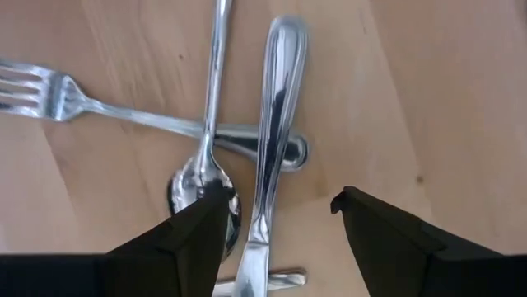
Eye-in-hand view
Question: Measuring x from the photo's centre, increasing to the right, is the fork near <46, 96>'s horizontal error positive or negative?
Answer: negative

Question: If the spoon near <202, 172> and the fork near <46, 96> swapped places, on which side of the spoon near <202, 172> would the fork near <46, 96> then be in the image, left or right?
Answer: right

